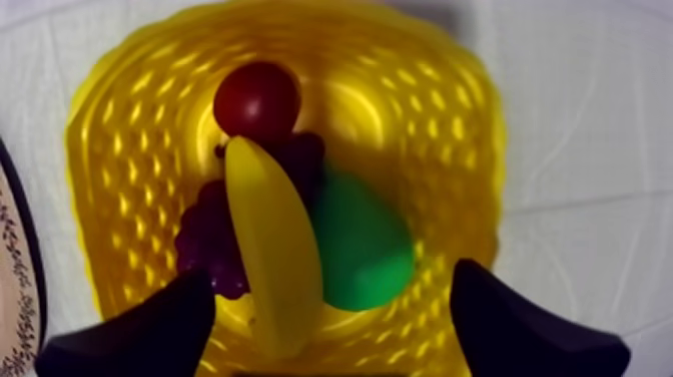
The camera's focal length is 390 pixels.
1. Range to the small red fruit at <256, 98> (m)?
Roughly 0.20 meters
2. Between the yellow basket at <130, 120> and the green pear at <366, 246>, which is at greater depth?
The green pear
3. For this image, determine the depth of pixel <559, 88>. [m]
Roughly 0.26 meters
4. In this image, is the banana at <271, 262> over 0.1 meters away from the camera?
Yes
